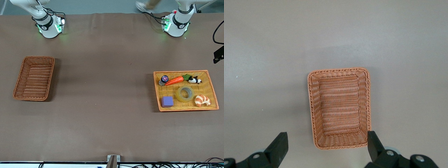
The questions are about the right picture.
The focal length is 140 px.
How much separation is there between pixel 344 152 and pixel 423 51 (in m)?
0.57

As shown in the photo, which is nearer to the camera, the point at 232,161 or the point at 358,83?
the point at 232,161

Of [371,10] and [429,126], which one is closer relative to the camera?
[371,10]

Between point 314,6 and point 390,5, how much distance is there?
0.31 metres

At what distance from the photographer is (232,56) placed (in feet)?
1.89

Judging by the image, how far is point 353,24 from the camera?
55.5 centimetres

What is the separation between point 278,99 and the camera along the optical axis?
0.61m

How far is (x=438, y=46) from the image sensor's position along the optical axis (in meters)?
0.56

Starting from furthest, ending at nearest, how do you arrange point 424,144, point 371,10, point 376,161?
point 424,144
point 371,10
point 376,161

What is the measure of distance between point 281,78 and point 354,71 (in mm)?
318

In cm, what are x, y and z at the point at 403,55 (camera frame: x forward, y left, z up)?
(57.3, -28.1, 12.2)

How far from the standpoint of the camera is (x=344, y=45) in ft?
1.86

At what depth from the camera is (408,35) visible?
560 millimetres

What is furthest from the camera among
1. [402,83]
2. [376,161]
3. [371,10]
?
[402,83]

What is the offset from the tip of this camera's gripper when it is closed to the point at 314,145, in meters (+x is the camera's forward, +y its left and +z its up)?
(0.474, 0.097, -0.228)

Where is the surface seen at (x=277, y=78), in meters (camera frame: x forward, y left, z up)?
(0.592, 0.261, 0.025)

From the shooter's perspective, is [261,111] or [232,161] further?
[261,111]

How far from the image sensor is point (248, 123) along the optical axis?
623mm

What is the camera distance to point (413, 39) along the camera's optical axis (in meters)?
0.56

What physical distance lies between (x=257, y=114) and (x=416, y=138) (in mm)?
746

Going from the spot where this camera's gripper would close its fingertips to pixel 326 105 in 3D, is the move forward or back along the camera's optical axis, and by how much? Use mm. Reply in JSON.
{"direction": "forward", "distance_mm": 439}

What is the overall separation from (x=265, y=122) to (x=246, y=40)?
0.37 metres

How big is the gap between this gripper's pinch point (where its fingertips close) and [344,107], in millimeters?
444

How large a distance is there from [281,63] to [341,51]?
261mm

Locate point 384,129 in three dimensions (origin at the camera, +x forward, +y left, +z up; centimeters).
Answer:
(62.4, -22.2, -20.6)

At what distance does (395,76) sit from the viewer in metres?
0.59

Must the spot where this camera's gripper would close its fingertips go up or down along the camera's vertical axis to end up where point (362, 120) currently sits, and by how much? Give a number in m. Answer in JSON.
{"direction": "down", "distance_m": 0.098}
